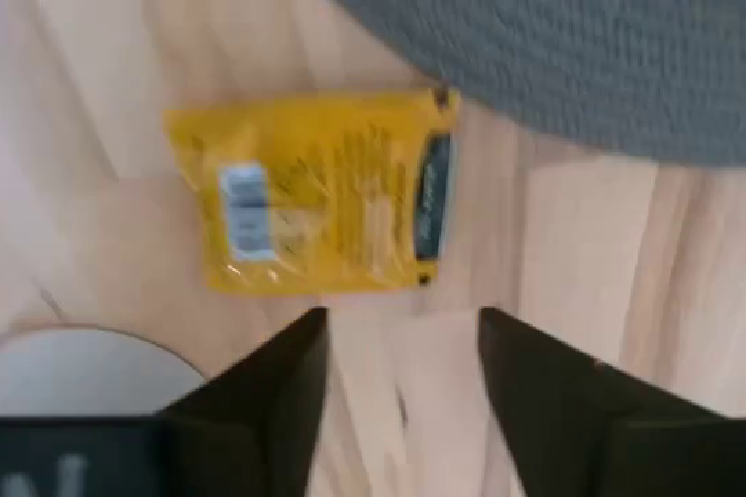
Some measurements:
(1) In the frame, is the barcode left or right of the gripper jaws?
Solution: left
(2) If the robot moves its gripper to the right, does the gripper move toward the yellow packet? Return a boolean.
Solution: false
